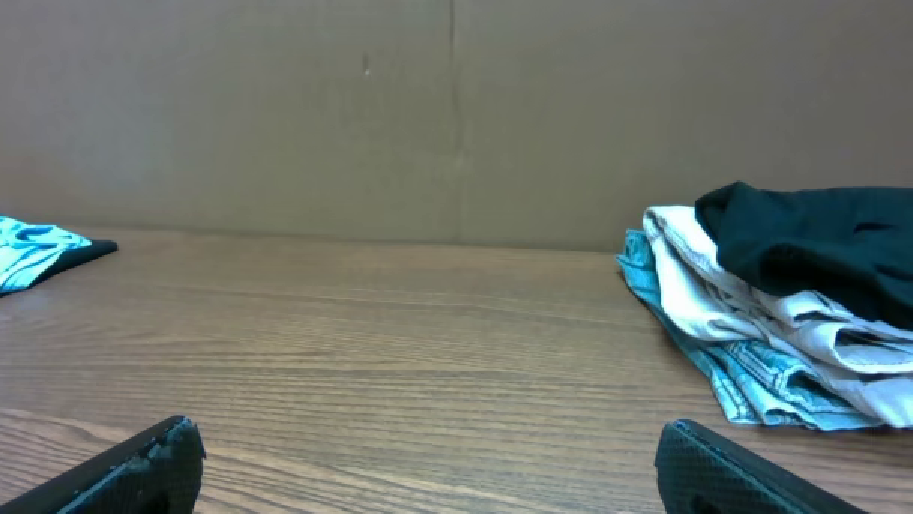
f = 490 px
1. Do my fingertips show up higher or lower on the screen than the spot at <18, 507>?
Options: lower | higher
higher
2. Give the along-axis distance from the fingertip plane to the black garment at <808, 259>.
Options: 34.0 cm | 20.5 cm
20.5 cm
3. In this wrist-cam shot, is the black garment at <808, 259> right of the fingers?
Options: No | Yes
Yes
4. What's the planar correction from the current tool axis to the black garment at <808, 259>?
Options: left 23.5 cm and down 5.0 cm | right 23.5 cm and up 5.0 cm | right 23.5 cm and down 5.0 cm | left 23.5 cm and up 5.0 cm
right 23.5 cm and down 5.0 cm
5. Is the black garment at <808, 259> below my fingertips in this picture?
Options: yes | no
no
